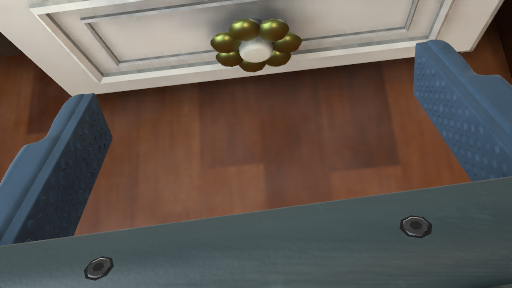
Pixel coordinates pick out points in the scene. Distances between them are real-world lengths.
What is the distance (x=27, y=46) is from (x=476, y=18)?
0.369 m

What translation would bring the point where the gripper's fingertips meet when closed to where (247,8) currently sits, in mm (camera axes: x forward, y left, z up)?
(182, 6, 84)

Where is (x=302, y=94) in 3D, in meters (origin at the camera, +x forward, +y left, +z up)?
(0.470, -0.048, 0.051)

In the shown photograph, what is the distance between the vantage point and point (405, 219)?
0.072 metres

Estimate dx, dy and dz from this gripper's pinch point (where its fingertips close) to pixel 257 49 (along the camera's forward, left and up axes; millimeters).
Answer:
(181, -1, 53)

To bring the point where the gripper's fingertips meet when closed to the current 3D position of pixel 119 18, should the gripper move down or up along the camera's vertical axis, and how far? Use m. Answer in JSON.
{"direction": "up", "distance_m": 0.075}

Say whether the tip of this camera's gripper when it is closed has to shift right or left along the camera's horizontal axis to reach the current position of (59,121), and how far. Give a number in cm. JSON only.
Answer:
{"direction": "left", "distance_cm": 6.2}

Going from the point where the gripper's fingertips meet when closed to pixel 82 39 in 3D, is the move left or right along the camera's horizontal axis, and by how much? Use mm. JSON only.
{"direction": "left", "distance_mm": 140}

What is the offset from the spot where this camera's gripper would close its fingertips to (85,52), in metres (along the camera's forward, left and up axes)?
(0.223, 0.144, 0.059)

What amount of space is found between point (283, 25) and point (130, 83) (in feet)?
0.595

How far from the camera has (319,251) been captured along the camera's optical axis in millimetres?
69

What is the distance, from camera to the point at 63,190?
0.415 feet

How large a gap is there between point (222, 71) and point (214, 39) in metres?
0.092

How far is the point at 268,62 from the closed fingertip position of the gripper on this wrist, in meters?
0.213

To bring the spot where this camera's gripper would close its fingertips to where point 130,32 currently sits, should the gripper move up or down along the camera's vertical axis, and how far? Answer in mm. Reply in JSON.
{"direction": "up", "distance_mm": 70}

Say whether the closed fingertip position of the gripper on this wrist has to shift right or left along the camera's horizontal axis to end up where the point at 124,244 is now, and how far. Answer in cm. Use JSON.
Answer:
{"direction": "left", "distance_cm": 2.2}

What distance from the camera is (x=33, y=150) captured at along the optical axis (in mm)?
132

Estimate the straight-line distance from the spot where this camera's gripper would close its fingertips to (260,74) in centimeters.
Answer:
28.3

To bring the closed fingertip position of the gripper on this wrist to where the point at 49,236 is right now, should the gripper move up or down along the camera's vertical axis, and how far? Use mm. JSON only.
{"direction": "down", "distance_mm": 42}

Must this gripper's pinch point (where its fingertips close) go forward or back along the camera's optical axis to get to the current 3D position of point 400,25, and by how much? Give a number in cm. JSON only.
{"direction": "forward", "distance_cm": 21.7}
